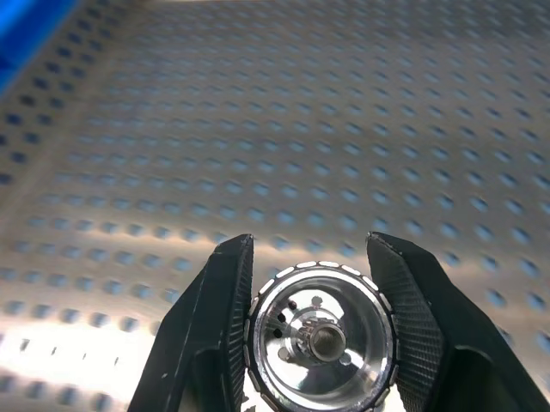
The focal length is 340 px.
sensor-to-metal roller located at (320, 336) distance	7.9 cm
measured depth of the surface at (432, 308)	6.4 cm
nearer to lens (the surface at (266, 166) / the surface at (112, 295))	the surface at (112, 295)
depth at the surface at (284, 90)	23.5 cm
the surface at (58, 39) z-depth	24.2 cm
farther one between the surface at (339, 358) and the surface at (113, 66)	the surface at (113, 66)
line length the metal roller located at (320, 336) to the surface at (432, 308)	2.6 cm
